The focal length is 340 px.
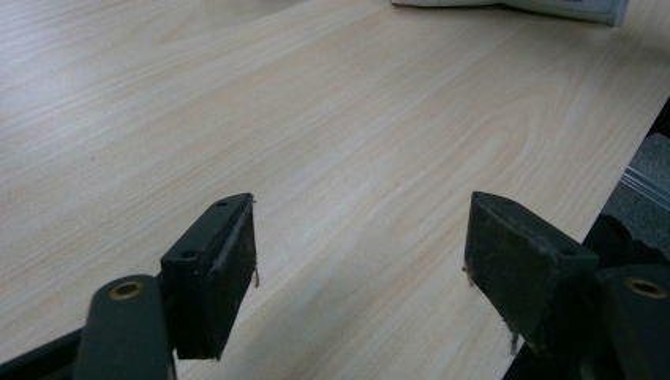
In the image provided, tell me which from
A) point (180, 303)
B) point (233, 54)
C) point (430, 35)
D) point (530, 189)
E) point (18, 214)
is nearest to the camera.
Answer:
point (180, 303)

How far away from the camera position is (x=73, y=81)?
180 mm

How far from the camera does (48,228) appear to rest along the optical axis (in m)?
0.136

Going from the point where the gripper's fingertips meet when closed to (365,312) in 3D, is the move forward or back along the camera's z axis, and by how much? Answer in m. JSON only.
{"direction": "forward", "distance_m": 0.022}

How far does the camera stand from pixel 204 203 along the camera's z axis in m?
0.152

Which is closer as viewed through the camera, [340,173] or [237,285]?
[237,285]

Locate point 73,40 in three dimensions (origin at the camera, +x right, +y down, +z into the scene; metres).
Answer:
(-0.152, -0.087, 0.197)

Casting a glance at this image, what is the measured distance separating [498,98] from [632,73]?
129 mm

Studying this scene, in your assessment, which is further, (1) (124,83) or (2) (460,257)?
(1) (124,83)

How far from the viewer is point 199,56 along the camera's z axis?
0.669ft

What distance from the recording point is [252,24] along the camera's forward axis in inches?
9.00

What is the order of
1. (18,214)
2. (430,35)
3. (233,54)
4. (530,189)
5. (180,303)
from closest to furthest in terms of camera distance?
(180,303) → (18,214) → (530,189) → (233,54) → (430,35)

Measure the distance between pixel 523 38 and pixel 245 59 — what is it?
0.698 ft

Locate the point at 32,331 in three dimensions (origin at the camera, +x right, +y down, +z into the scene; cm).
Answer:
(-10.3, 4.8, 11.6)

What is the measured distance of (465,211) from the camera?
0.552 feet

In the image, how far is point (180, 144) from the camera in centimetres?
16.7

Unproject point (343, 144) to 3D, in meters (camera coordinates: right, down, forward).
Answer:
(0.004, -0.024, 0.181)

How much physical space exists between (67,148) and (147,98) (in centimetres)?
4.4

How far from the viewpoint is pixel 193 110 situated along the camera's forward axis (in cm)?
18.0

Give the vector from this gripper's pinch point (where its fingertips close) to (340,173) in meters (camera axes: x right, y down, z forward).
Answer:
(-0.007, -0.016, 0.057)

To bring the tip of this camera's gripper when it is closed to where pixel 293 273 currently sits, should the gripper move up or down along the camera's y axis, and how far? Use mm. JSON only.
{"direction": "down", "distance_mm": 26}

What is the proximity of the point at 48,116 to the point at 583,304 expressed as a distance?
0.220 meters

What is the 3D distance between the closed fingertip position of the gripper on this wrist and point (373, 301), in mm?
45

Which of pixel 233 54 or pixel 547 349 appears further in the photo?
pixel 233 54

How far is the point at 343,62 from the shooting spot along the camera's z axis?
219mm

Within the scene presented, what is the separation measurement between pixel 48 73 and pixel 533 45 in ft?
1.048

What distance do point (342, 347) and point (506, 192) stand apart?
11.6cm
